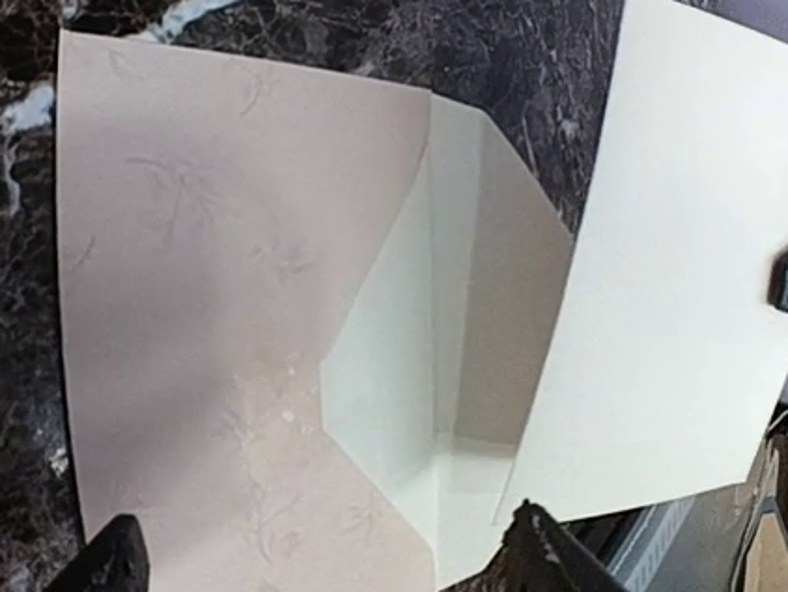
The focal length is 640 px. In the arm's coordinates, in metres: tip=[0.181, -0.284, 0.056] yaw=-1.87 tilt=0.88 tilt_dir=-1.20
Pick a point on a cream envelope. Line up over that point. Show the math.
Cream envelope: at (320, 275)
Where the gripper would land: (182, 474)
Error right in the picture: about 0.040 m
Error up in the picture: about 0.042 m
Picture right, in the arm's axes = (cos(yaw), sin(yaw)) = (cos(-1.87), sin(-1.87)) = (-0.295, -0.956)
Picture up, in the arm's axes = (-sin(yaw), cos(yaw)) = (0.956, -0.295)
Move = error right * picture right + error up * picture up = 0.040 * (-0.295, -0.956) + 0.042 * (0.956, -0.295) = (0.028, -0.051) m
Target = tip + move = (0.181, -0.284) + (0.028, -0.051) = (0.209, -0.335) m
Distance to move = sqrt(0.028^2 + (-0.051)^2) = 0.058 m
Already lined up (within 0.02 m)? 0.058 >= 0.02, so no
